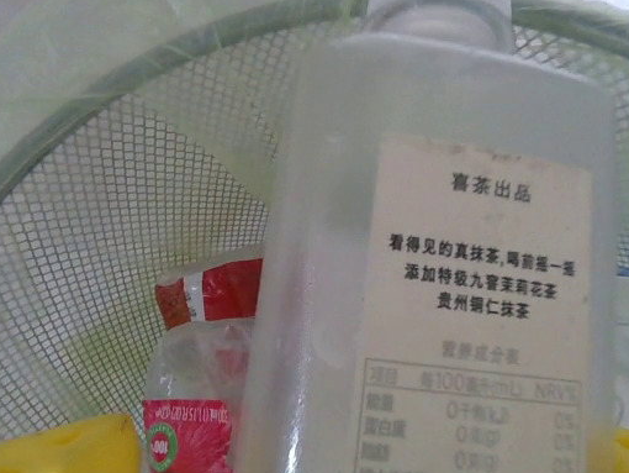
The surface at 554,253 to the surface at 354,316, how far? Answer in a sentence.
=> The real-world distance between the surface at 554,253 and the surface at 354,316 is approximately 29mm.
At what distance from the camera does the surface at 617,87 appear? Answer in a sentence.
=> The depth at the surface at 617,87 is 119mm.
Is the surface at 354,316 nearer to the point the photo was taken from than the surface at 234,224? Reply YES or NO.
=> YES.
Compared with the surface at 533,9, is the surface at 491,187 farther from the camera? Reply YES or NO.
=> NO.
